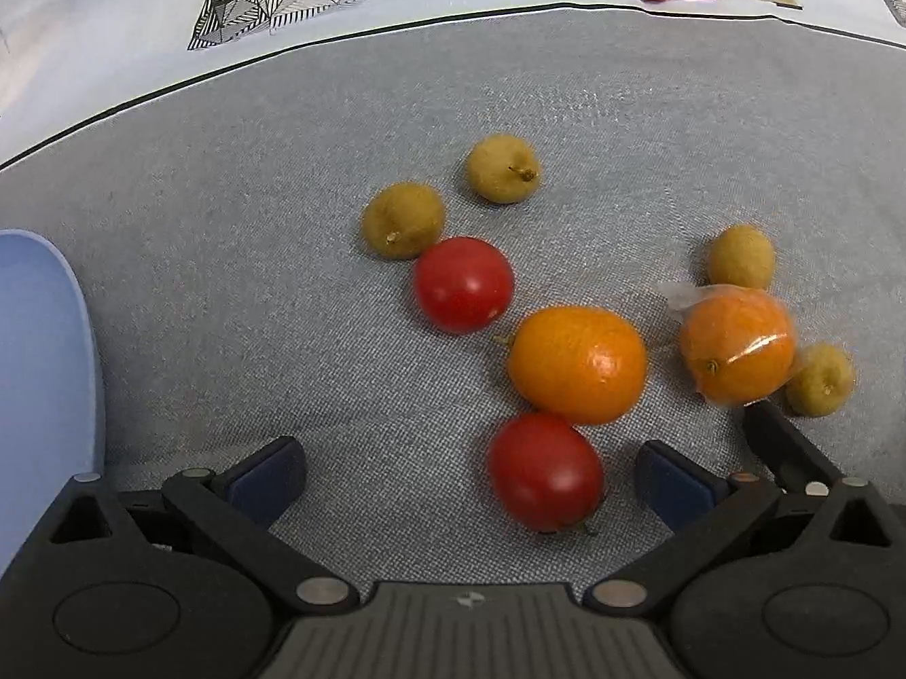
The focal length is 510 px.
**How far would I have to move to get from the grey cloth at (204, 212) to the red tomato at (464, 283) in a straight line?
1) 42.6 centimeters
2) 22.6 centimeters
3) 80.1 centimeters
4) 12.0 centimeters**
4) 12.0 centimeters

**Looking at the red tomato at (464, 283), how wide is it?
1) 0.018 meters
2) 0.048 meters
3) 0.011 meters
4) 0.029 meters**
4) 0.029 meters

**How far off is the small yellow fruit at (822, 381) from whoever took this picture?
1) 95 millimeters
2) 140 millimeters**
2) 140 millimeters

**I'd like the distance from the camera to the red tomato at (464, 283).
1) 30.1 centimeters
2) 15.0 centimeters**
2) 15.0 centimeters

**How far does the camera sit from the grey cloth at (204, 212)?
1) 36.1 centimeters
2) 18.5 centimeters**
2) 18.5 centimeters

